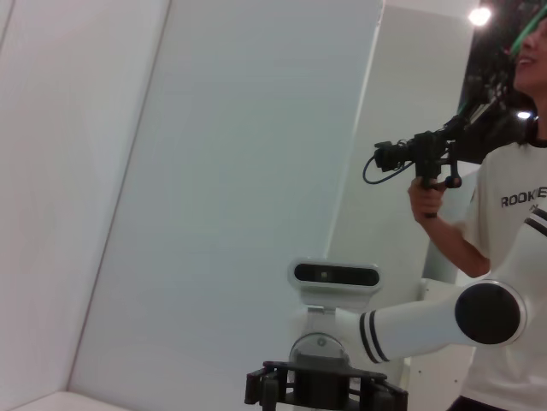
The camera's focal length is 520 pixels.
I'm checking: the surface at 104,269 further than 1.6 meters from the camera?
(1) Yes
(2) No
(2) No
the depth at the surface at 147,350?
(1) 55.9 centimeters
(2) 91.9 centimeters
(2) 91.9 centimeters
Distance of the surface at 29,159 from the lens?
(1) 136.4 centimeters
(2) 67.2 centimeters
(2) 67.2 centimeters
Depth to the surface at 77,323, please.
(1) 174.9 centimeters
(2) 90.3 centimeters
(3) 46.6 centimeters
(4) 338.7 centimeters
(2) 90.3 centimeters
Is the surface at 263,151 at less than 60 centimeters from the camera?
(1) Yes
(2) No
(2) No
